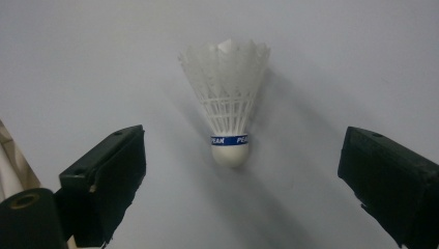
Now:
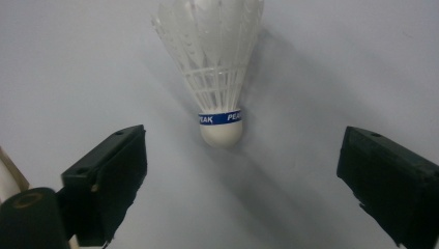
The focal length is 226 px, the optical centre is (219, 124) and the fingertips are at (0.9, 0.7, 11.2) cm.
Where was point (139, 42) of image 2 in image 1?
[161, 72]
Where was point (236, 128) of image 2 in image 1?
[243, 149]
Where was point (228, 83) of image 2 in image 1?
[239, 111]
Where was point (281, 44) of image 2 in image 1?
[282, 81]
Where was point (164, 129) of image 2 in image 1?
[176, 148]
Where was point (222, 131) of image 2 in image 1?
[231, 151]
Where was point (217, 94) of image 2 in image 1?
[229, 120]
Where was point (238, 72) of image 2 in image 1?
[248, 102]
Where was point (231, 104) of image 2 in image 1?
[240, 128]
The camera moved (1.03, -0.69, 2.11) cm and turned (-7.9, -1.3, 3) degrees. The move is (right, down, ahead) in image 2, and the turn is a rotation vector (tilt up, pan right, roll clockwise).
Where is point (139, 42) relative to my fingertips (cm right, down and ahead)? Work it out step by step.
Match in image 1: (161, 72)
Lens distortion: small
Without the rotation = (161, 72) rotated by (7.9, 1.3, -3) degrees = (161, 41)
Parallax in x = 161 - 139 = 22 px
Pixels from centre = 161 - 219 = -58 px
Depth = (focal length × move right - pixels from centre × move ahead) / parallax = (226 × 1.03 - (-58) × 2.11) / 22 = (232.78 - (-122.38)) / 22 = 355.16 / 22 = 16.1 cm
Right of the camera = (x - centre x) × depth / focal length = (139 - 219) × 16.1 / 226 = -5.7 cm
Down from the camera = (y - centre y) × depth / focal length = (42 - 124) × 16.1 / 226 = -5.8 cm
Offset = (right, down, depth) - fingertips = (-5.7, -5.8, 16.1) - (0.9, 0.7, 11.2) = (-6.6, -6.5, 4.9) cm
Between the fingers? no
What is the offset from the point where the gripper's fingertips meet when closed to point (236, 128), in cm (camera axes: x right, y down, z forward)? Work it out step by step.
Match in image 1: (243, 149)
Lens distortion: small
Without the rotation = (243, 149) rotated by (7.9, 1.3, -3) degrees = (249, 116)
Parallax in x = 249 - 236 = 13 px
Pixels from centre = 249 - 219 = 30 px
Depth = (focal length × move right - pixels from centre × move ahead) / parallax = (226 × 1.03 - 30 × 2.11) / 13 = (232.78 - 63.3) / 13 = 169.48 / 13 = 13.0 cm
Right of the camera = (x - centre x) × depth / focal length = (236 - 219) × 13.0 / 226 = 1.0 cm
Down from the camera = (y - centre y) × depth / focal length = (128 - 124) × 13.0 / 226 = 0.2 cm
Offset = (right, down, depth) - fingertips = (1.0, 0.2, 13.0) - (0.9, 0.7, 11.2) = (0.1, -0.5, 1.8) cm
Between the fingers? no
